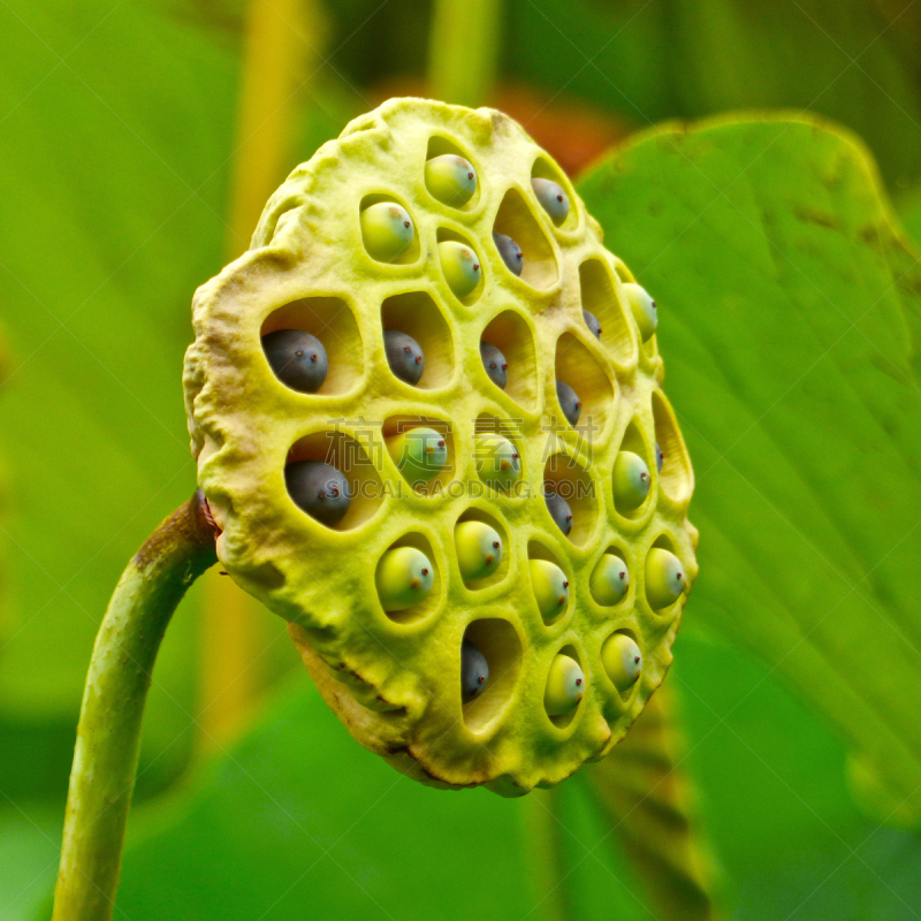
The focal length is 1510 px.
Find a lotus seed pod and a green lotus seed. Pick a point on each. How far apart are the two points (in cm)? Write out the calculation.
Lotus seed pod: at (484, 462), depth ≈ 25.1 cm
Green lotus seed: at (403, 578), depth ≈ 23.4 cm
Offset across the image ≈ 2.2 cm
Depth offset = 25.1 - 23.4 = 1.7 cm
Distance = √(offset across the image² + depth offset²) = √(2.2² + 1.7²) = 2.8 cm
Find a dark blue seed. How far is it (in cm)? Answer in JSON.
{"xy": [318, 491], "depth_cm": 23.3}
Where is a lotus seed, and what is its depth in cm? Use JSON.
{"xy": [296, 359], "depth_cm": 23.6}
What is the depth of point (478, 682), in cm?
25.1
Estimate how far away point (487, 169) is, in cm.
27.5
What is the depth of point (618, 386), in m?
0.290
